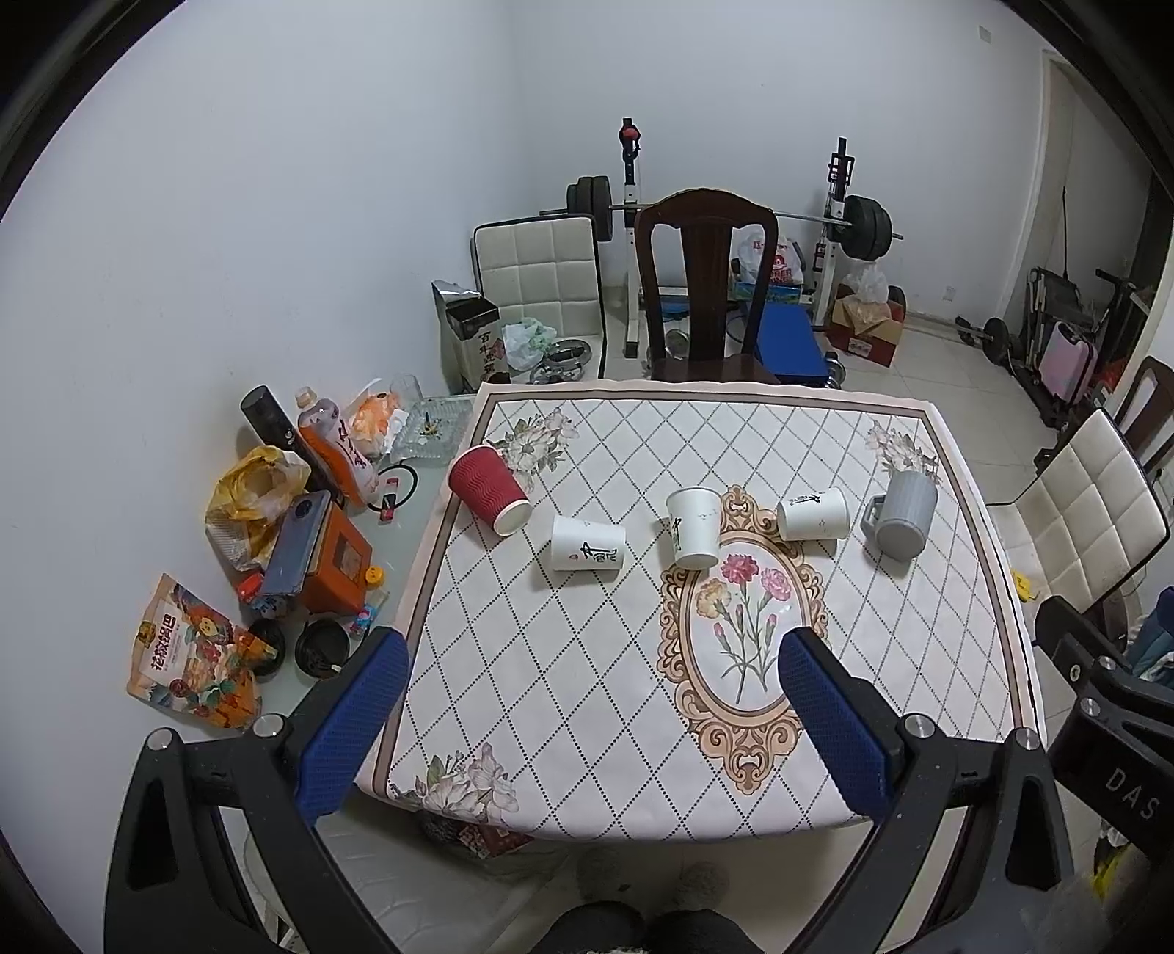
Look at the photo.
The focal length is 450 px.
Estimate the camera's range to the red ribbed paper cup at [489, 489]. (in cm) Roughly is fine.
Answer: 59 centimetres.
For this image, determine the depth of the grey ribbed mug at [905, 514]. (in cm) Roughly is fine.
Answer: 49 centimetres.
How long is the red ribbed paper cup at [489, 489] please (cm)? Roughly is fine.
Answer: 13 centimetres.
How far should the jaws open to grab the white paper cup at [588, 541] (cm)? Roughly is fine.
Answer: 6 centimetres.
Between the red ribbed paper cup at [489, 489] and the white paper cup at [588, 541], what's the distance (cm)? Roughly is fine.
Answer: 16 centimetres.
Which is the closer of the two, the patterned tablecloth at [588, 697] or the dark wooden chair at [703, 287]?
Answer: The patterned tablecloth.
